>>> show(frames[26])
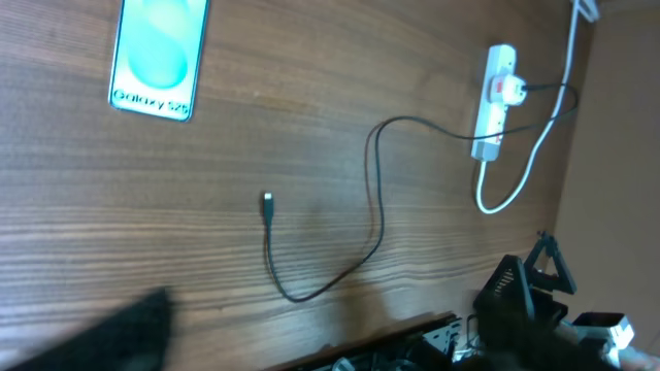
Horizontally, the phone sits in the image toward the left.
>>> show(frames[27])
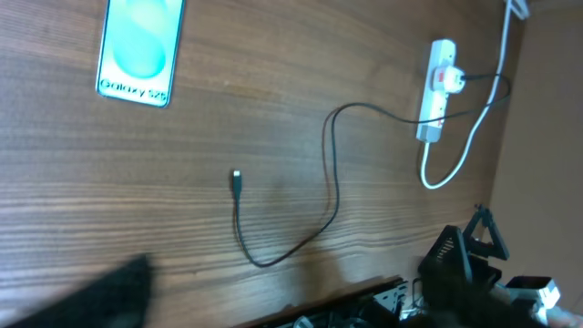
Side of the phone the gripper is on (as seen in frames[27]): right
